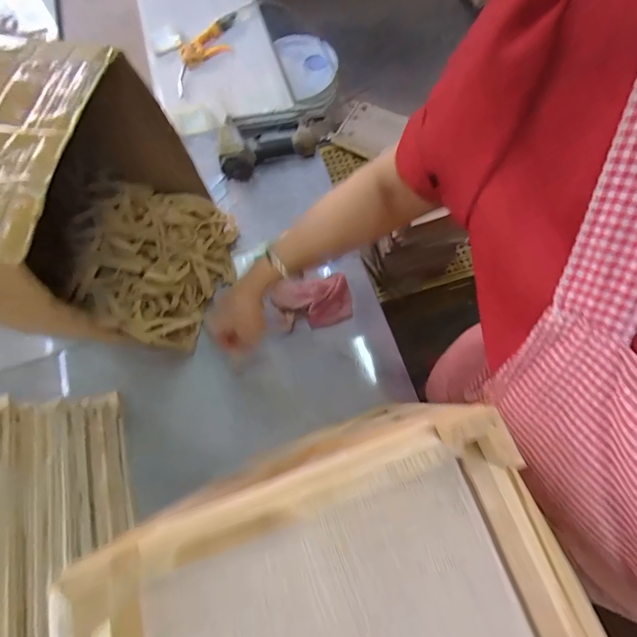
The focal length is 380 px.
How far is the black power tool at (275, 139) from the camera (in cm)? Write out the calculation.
Edges: (218, 143), (332, 128)
Actual size across the view ~ 24.0 cm
Size in pixels = sqrt((332 - 218)**2 + (143 - 128)**2) = 115 px
Distance = focal length * actual size / size in pixels = 380 * 24.0 / 115 = 79.3 cm
